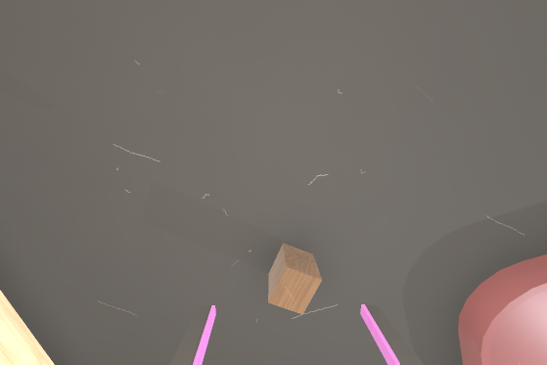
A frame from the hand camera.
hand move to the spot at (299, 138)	Right 0 inches; up 3 inches; forward 3 inches.
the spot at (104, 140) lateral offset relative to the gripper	Left 5 inches.
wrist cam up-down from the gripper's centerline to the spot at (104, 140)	Up 3 inches.
